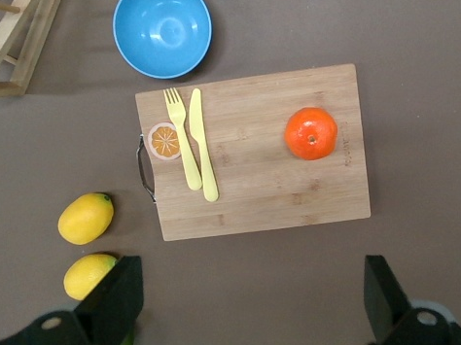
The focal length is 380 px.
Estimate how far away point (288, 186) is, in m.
0.578
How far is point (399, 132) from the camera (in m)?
0.574
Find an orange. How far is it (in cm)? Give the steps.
Position in the image: (310, 134)
Edge pixels: (310, 107), (310, 159)
Span in the image = 159 - 107 = 52 px
True span ≈ 7.2 cm
Depth = focal length · true span / span in the image = 380 · 7.2 / 52 = 52.6 cm
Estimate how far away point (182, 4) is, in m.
0.534
